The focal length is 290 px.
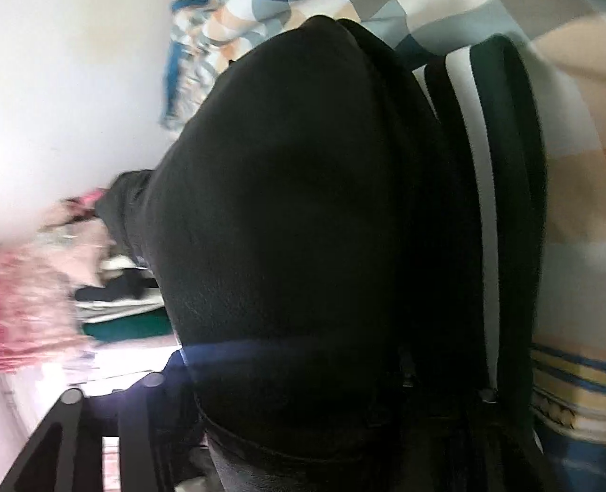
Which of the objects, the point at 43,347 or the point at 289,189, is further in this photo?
the point at 43,347

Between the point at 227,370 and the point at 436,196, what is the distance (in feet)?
0.223

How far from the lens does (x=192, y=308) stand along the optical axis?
6.7 centimetres

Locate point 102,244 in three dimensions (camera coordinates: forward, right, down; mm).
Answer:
(1376, -1139, -10)

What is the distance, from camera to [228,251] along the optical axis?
0.061 metres

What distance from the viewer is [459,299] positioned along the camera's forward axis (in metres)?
0.070

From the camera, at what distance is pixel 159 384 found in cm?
6.5

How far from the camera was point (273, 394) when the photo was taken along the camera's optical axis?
0.203 feet

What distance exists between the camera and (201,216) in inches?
2.46

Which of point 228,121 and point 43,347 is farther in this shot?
point 43,347

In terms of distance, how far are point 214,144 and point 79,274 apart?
1890 mm

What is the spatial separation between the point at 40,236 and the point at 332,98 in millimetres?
2079

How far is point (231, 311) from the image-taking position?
63 millimetres

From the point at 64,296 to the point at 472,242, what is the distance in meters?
2.266

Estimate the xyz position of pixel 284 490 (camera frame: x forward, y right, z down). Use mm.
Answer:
(57, -3, 65)

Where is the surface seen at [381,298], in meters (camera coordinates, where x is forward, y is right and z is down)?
(0.062, 0.017, 0.011)

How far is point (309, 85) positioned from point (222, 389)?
75 millimetres

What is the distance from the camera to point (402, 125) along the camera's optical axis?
67 mm

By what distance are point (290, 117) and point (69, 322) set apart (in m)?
2.249

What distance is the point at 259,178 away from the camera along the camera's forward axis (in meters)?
0.058
